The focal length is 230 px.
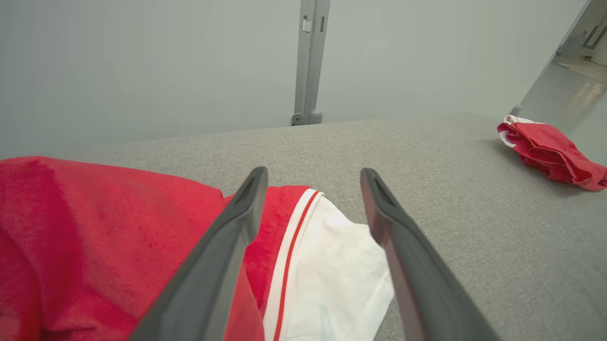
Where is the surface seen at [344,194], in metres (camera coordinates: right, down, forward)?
(0.051, 0.038, 0.280)

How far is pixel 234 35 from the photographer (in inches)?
20.97

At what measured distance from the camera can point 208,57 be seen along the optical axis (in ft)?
1.789

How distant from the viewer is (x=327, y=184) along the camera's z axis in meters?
0.290

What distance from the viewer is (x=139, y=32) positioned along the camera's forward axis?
0.475 meters

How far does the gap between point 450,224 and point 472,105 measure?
89.9 cm

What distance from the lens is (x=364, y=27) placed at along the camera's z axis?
61.9 centimetres

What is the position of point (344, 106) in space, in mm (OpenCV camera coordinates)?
(137, -189, 765)

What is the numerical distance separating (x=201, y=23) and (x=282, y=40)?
7.37 inches

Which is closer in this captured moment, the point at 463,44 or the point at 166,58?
the point at 166,58

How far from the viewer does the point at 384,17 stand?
615 millimetres

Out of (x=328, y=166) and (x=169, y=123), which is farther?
(x=169, y=123)

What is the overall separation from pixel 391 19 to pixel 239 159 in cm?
59.6

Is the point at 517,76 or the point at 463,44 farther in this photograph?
the point at 517,76

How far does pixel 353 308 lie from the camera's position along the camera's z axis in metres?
0.181

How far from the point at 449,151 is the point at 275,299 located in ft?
1.186

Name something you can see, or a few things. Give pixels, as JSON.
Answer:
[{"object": "garment", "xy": [95, 218]}]

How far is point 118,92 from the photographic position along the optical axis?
0.532 m
